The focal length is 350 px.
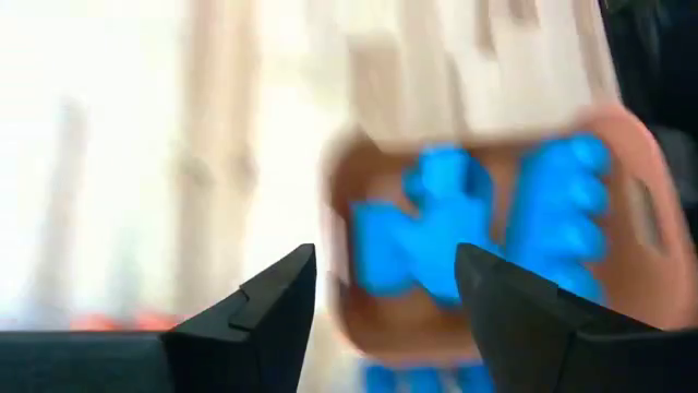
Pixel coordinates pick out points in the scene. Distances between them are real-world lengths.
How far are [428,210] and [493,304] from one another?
0.473 feet

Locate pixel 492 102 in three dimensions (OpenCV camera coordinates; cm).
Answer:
(11.9, -8.3, 30.0)

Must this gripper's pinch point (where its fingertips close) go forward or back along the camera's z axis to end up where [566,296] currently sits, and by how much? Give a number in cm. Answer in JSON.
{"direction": "back", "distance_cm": 3.9}

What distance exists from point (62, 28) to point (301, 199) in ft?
0.971

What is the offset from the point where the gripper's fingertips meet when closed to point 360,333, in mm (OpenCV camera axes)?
(-5, 59, 97)

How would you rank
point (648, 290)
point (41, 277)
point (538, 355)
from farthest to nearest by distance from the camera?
point (41, 277)
point (648, 290)
point (538, 355)

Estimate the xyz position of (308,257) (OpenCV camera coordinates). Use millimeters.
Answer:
(-12, 15, 94)

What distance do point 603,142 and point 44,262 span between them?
445mm

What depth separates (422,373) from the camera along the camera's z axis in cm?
24.4

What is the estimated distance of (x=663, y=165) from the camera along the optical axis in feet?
0.672

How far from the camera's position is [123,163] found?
313mm

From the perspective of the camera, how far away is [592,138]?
0.229m

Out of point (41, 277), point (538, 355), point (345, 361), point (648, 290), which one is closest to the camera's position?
point (538, 355)

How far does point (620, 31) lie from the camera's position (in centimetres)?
30.1

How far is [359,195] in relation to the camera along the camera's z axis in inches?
11.26

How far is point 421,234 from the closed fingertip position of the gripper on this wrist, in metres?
0.116

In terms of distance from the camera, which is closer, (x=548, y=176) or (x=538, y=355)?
(x=538, y=355)

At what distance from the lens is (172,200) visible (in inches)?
11.94

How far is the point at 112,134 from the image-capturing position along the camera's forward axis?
31.8 centimetres

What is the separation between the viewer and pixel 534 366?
0.223 feet

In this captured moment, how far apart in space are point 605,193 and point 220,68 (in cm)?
32.0

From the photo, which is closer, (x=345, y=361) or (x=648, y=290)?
(x=648, y=290)

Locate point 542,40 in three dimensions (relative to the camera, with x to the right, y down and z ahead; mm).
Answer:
(167, -139, 307)

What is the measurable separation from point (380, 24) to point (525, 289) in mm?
305

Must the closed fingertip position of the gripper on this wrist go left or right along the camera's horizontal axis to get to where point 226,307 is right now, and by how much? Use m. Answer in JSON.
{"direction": "left", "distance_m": 0.034}

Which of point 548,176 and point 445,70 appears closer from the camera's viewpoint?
point 548,176

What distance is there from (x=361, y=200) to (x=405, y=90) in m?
0.106
